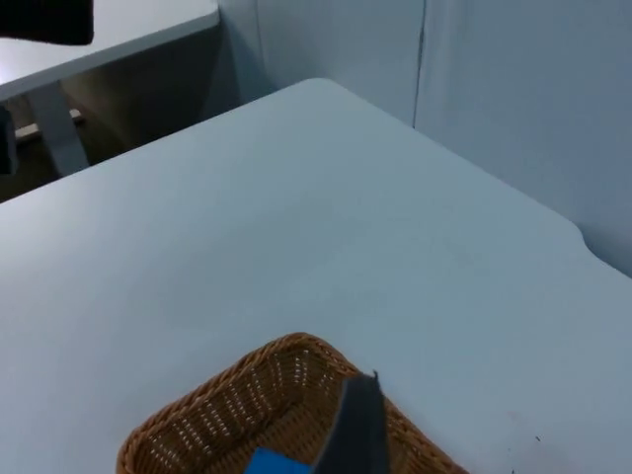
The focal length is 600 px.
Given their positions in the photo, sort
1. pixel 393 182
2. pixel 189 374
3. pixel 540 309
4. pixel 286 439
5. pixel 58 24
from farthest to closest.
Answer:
pixel 393 182
pixel 540 309
pixel 189 374
pixel 286 439
pixel 58 24

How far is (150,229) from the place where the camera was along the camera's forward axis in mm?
729

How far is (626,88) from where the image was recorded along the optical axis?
1.937 feet

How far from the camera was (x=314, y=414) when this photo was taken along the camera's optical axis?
533 mm

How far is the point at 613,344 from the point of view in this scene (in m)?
0.595

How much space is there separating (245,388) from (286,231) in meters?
0.255

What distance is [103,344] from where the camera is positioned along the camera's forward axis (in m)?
0.607

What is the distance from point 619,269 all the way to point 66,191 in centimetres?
68.5

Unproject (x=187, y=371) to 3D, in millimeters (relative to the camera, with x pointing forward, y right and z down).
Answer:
(580, -123, 113)

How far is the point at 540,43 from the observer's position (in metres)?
0.641

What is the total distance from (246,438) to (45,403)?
195 mm

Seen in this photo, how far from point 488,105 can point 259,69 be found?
540mm

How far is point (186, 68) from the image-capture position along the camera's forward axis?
131.6cm

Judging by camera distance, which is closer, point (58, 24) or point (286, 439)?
point (58, 24)

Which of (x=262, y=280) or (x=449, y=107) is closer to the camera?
(x=262, y=280)

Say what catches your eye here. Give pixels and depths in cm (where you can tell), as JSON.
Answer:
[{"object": "blue cube", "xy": [277, 462]}, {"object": "basket", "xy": [248, 396], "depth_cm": 51.6}]

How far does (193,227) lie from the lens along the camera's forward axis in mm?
731

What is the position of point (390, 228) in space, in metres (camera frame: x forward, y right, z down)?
(0.722, 0.091, -0.031)
